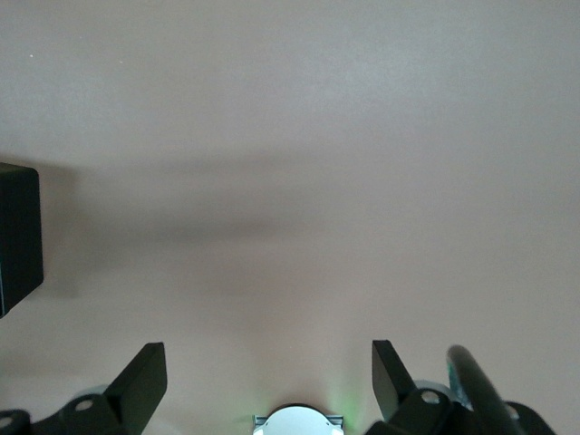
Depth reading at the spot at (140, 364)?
5.1 inches.
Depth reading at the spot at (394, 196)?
22.8 inches.
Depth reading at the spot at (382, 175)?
22.4 inches.
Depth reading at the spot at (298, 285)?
25.0 inches.
